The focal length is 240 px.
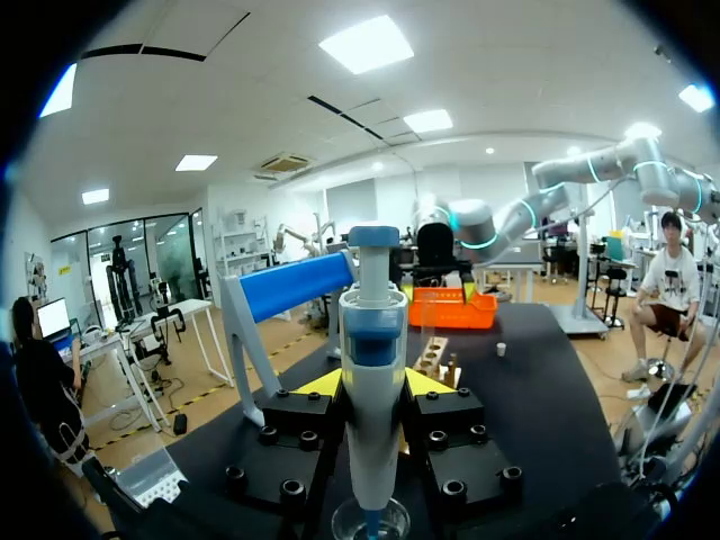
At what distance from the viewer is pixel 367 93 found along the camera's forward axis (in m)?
1.986

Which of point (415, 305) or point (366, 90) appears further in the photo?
point (366, 90)

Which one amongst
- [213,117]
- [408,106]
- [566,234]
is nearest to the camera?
[213,117]

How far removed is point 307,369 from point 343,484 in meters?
0.338

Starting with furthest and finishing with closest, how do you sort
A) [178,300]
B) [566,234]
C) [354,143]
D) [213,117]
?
[178,300] → [566,234] → [354,143] → [213,117]

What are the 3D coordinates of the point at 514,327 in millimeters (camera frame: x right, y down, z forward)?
(428, 139, 616)

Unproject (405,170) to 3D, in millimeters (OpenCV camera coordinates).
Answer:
(800, -2626, 5186)

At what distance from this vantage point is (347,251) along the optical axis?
1.696 ft

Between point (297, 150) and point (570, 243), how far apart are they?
545.5 cm

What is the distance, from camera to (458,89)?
1.854 m

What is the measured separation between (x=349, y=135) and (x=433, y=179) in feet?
8.600

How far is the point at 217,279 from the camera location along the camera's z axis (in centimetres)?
423.1

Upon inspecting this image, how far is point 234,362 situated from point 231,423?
151mm

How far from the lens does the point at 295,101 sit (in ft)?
6.315

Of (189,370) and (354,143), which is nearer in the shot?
(189,370)

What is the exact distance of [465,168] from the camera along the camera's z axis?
4.667m

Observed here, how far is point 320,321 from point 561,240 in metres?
4.835

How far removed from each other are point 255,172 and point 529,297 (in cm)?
486.1

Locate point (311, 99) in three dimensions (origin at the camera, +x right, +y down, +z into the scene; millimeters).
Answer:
(-638, -1918, 1921)

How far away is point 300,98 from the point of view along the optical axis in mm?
1884

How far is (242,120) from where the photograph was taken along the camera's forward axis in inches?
79.00

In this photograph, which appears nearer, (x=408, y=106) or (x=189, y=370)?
(x=189, y=370)

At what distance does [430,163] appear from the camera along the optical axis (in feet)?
15.508
